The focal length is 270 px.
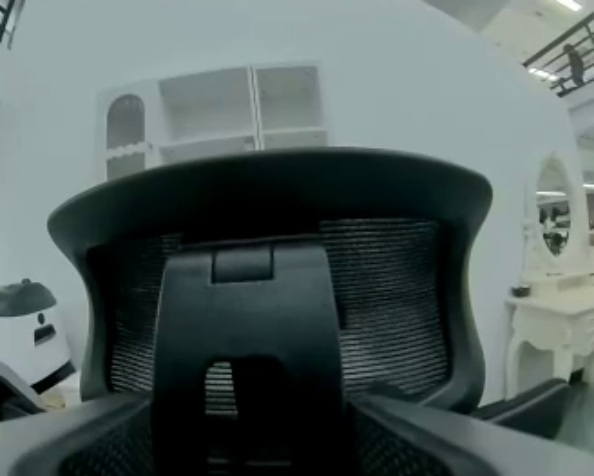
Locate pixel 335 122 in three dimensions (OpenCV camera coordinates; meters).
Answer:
(0.179, -0.514, 1.189)

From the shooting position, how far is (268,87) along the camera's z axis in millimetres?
1185

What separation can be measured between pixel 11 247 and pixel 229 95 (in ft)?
4.97

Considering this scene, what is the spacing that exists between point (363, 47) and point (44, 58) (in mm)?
1910

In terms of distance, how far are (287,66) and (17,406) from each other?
1324mm

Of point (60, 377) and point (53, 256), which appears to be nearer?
point (60, 377)

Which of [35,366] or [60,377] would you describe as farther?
[60,377]

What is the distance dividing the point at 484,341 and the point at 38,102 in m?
2.96

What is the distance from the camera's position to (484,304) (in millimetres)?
1384

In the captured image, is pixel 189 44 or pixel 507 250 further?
pixel 507 250

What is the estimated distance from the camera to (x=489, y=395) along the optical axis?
4.527 feet

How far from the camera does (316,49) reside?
48.06 inches

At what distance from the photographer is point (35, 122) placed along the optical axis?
3.683ft

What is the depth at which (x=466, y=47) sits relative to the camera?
1.40 metres

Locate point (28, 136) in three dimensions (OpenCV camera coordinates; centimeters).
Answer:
(-154.7, -65.4, 111.8)

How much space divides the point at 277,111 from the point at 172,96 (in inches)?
19.17

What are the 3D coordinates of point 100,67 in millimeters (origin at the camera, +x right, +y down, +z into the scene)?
(-1032, -973, 1150)

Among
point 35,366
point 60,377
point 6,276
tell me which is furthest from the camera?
point 6,276

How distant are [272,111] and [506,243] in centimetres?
144.9

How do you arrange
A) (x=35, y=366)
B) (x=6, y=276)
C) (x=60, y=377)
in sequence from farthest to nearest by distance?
(x=6, y=276) > (x=60, y=377) > (x=35, y=366)

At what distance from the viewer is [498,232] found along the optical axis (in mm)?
1404

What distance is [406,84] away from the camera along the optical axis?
50.39 inches

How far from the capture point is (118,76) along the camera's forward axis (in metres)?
1.15
